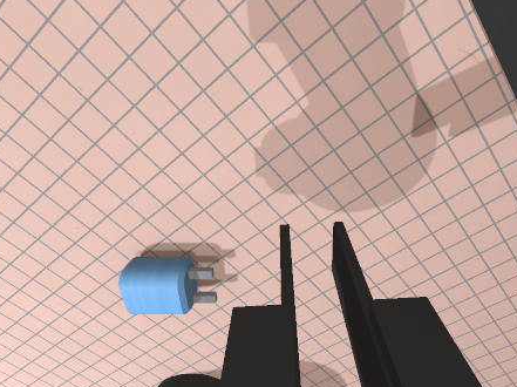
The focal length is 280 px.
(1) To get my fingers lined up with the charger, which way and how far do I move sideways? (Unit: centimeters)
Solution: 8.4 cm to the left
(2) Tell me how to nudge the arm so it's aiming right at the surface at column 439, row 255. (Unit: centimeters)
Solution: 9.8 cm to the right, 6.0 cm down
(3) How big a vertical shift, in the end effector's frame, aims the gripper at the charger? (Unit: centimeters)
Solution: 6.5 cm down
(4) Give the sideways, vertical and forward/back distances from the fingertips to the surface at column 400, row 67. (Unit: centimeters)
Solution: 5.1 cm to the right, 6.2 cm up, 6.3 cm forward
(5) If the gripper moves 3 cm in the direction it points, is it still short of the charger, or not?
Solution: yes
(6) What's the offset between my fingertips and the surface at column 47, row 347, per axis of my own frame? (Unit: centimeters)
Solution: 20.9 cm to the left, 16.2 cm down, 8.1 cm forward
(7) Along the approach direction, how far must the gripper still advance to reach the surface at column 439, row 255? (Unit: centimeters)
Solution: 6.4 cm
